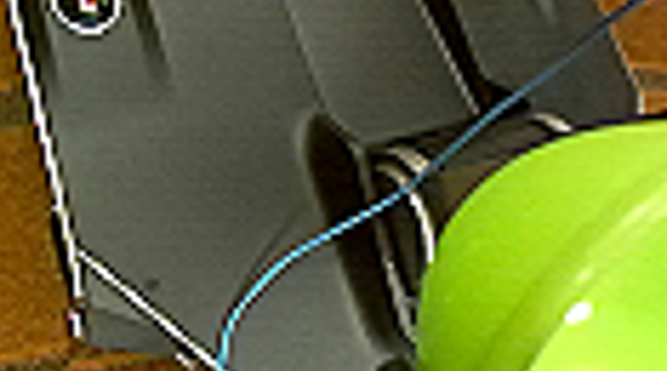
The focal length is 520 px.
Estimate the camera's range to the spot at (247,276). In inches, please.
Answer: approximately 16.3 inches
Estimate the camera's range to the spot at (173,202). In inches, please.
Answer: approximately 16.1 inches
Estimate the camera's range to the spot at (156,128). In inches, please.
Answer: approximately 16.6 inches
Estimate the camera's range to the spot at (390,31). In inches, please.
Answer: approximately 22.3 inches
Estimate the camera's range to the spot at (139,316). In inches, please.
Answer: approximately 15.6 inches
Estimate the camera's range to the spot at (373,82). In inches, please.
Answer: approximately 21.2 inches
